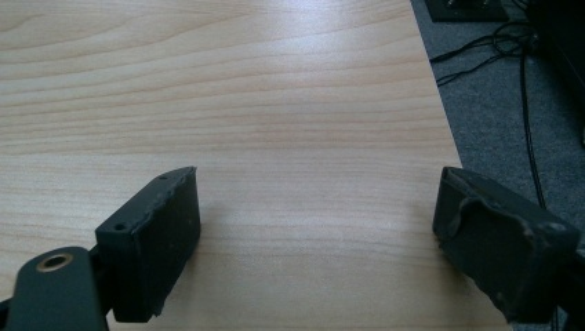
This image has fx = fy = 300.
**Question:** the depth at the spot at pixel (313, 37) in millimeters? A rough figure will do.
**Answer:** I'd estimate 149 mm.

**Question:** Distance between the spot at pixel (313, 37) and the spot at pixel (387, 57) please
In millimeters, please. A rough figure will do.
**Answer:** Just about 37 mm.

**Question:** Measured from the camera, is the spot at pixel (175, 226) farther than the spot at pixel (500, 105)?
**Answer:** No.

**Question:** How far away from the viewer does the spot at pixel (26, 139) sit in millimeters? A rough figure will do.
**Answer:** Somewhere near 120 mm.

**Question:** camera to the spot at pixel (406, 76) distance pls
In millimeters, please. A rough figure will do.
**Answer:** Maybe 136 mm.

